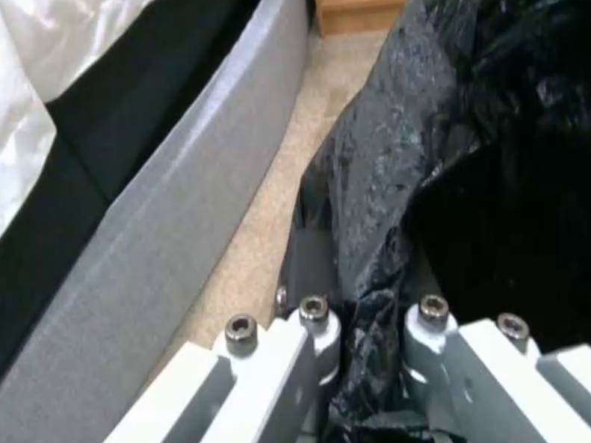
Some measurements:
How do point (382, 281) and point (57, 84) compare, which is closer to the camera? Tell me briefly. Between point (57, 84) and point (382, 281), the nearer to the camera turns out to be point (382, 281).
Give me the range from the camera to point (586, 10). Report lengths in inches. Tell me briefly. The distance from the camera to point (586, 10) is 4.8 inches.
what is distance of point (14, 9) to the camera
Report lengths in inches. Tell me briefly. Relative to the camera, point (14, 9) sits at a depth of 12.5 inches.
i need the depth for point (86, 102)
Report lengths in inches. Tell me briefly. The z-distance from the camera to point (86, 102) is 17.5 inches.
How far does point (391, 218) sit from point (57, 84) in inches? Tell me briefly. A straight line from point (57, 84) to point (391, 218) would be 16.3 inches long.
Looking at this photo, what's the depth of point (270, 352) in inches? Tell me briefly. Along the camera's viewing axis, point (270, 352) is 3.2 inches out.
Kindly provide the distance between point (586, 10) and point (270, 352). Report lengths in inches. Tell me briefly. Point (586, 10) and point (270, 352) sit about 5.5 inches from each other.
Can you estimate how far point (14, 9) is from point (86, 102) in inches? Tell me briefly. A straight line from point (86, 102) to point (14, 9) would be 5.1 inches long.
